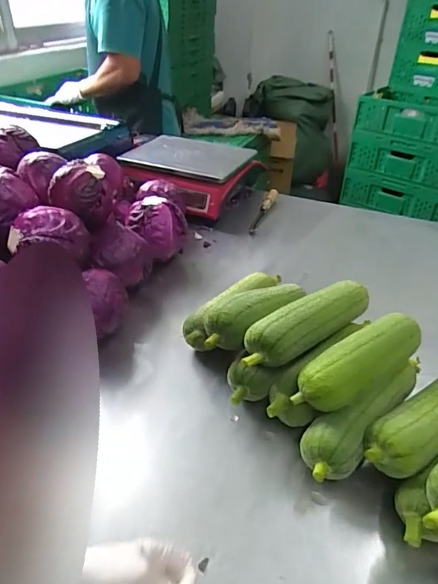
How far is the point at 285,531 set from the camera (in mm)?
434

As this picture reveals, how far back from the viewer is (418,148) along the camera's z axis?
1.555 m

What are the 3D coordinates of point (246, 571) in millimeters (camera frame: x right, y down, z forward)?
(27, 266, 407)

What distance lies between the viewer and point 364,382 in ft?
1.533

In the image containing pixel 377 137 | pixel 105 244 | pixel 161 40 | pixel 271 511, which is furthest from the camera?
pixel 377 137

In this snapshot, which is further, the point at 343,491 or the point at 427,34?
the point at 427,34

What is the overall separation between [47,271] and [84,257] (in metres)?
0.051

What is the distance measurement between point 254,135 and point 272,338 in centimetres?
147.4

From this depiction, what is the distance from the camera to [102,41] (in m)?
1.043

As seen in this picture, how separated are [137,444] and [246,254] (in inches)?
17.63

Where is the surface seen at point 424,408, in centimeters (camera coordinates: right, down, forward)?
(21.8, 12.3, 45.2)

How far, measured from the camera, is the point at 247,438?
1.696 ft

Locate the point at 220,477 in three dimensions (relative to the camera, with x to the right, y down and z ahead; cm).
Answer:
(0.2, 20.7, 47.7)

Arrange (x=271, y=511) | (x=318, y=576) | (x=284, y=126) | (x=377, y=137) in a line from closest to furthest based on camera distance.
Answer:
(x=318, y=576) → (x=271, y=511) → (x=377, y=137) → (x=284, y=126)

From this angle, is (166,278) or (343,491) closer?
(343,491)

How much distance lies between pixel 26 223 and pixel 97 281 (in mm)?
124

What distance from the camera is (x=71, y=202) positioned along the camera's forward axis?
24.80 inches

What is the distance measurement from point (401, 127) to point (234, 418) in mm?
1384

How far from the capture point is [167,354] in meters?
0.633

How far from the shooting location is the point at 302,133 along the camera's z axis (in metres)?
2.010

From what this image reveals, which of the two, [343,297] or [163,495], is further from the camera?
[343,297]

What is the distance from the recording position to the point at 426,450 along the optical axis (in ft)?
1.390

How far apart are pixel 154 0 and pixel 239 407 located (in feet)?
3.107
